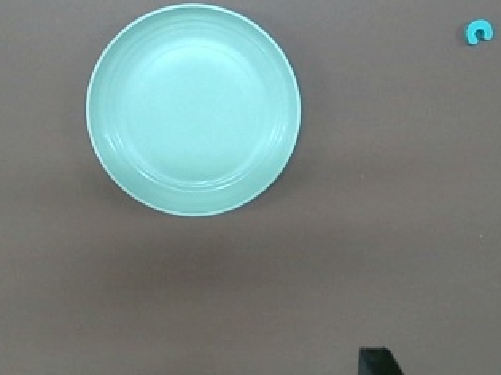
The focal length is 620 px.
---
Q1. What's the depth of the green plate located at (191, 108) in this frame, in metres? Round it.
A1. 0.59 m.

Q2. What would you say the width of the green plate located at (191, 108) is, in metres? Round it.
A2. 0.20 m.

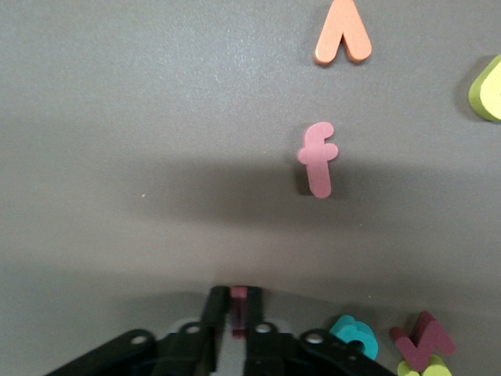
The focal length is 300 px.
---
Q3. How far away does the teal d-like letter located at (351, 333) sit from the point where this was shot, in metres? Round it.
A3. 0.15 m.

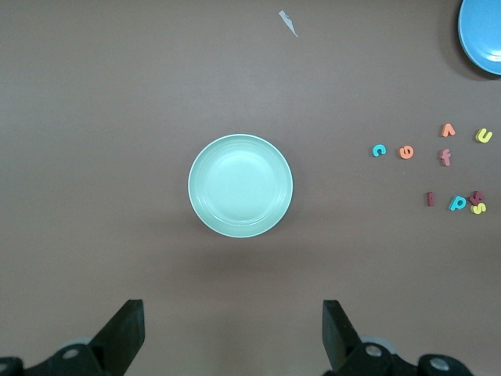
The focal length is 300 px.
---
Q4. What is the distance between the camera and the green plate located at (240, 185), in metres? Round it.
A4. 0.59 m.

